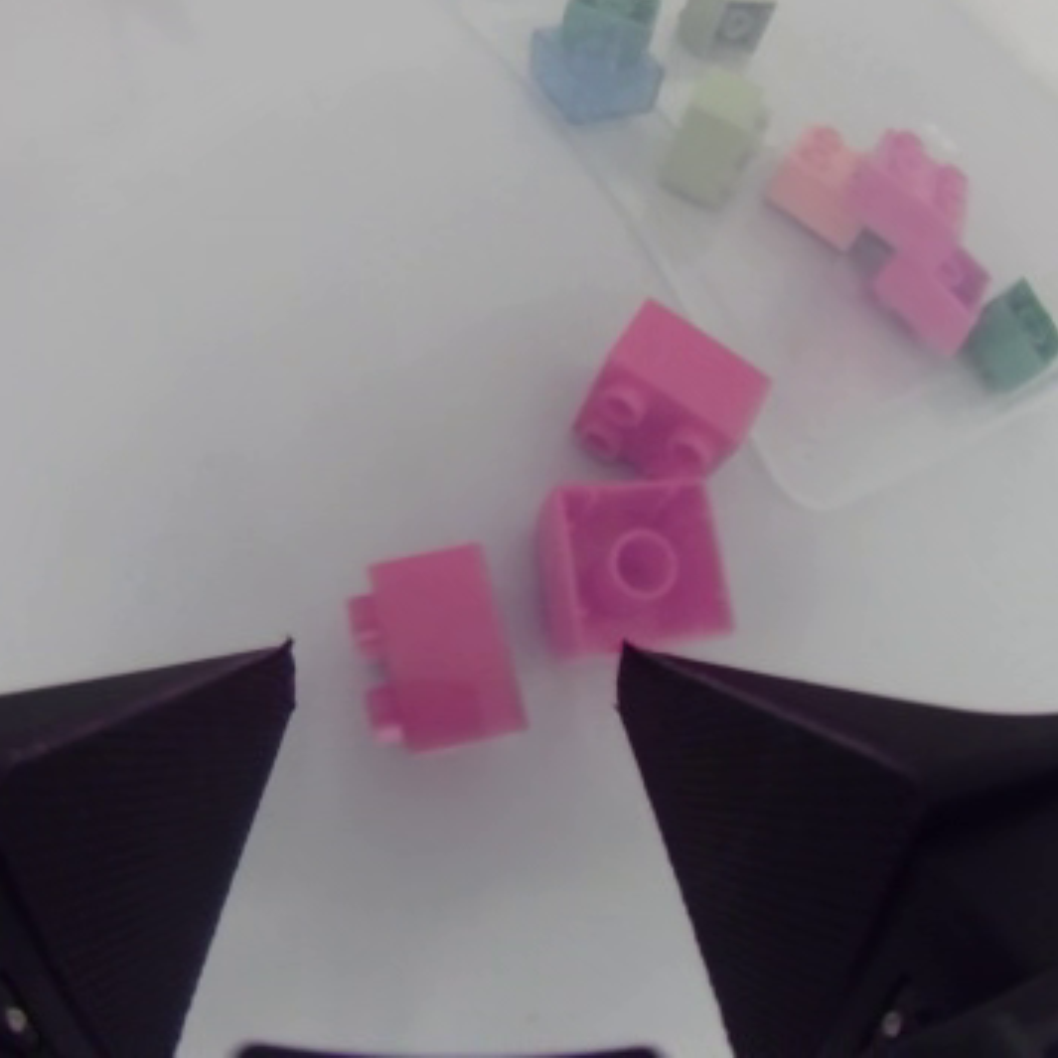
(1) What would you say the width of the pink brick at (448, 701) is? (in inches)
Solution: 0.8 inches
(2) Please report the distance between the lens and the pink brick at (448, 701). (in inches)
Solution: 4.0 inches
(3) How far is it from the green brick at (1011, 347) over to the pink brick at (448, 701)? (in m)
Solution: 0.195 meters
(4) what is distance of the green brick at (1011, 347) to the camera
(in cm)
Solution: 15.5 centimeters
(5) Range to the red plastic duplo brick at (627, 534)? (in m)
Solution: 0.124 meters
